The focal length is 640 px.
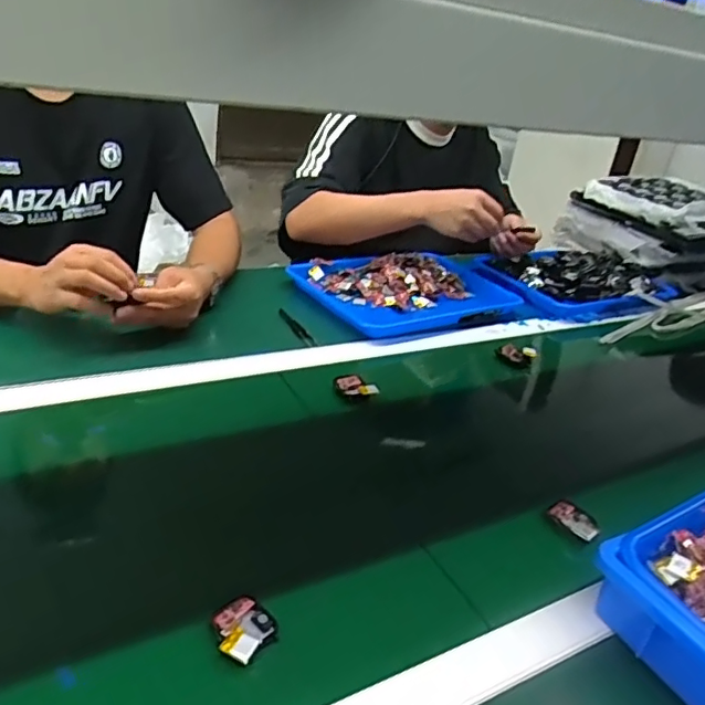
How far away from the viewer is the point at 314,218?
109.0 centimetres

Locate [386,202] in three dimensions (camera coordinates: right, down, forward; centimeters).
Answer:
(5.6, -24.9, 106.6)

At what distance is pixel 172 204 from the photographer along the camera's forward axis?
1057 mm

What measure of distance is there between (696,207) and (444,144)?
502 mm

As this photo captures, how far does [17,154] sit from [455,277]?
696 mm

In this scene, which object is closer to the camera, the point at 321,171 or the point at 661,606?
the point at 661,606

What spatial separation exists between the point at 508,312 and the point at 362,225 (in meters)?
0.280

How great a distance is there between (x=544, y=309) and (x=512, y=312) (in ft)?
0.325

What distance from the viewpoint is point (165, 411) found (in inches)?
31.47

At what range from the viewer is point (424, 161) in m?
1.304

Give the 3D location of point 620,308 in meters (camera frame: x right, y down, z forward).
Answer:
(0.474, -0.077, 1.132)

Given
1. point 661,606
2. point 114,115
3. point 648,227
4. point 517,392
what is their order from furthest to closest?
1. point 517,392
2. point 648,227
3. point 114,115
4. point 661,606

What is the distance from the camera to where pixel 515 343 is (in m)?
0.942

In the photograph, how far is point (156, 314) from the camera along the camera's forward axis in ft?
2.500

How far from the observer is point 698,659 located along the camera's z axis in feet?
1.405

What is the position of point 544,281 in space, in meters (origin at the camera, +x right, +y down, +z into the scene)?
(0.339, -0.126, 1.134)

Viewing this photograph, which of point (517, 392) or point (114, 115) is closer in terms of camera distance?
point (114, 115)

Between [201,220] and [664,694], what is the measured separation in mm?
901

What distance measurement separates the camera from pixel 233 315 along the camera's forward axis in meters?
0.915

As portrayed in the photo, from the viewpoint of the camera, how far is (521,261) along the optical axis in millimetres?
1164

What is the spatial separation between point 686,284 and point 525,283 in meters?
0.383

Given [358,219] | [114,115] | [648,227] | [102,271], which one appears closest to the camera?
[102,271]

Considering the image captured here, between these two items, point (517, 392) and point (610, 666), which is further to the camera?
point (517, 392)
